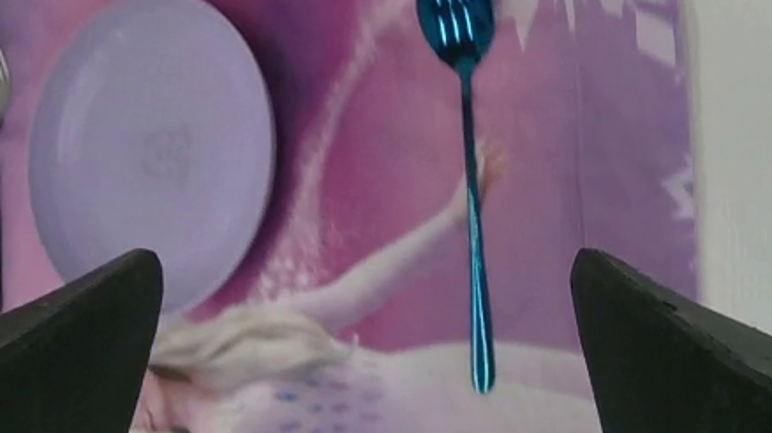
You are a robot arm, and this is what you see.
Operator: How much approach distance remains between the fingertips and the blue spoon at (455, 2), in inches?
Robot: 7.5
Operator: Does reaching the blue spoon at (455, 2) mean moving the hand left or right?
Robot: right
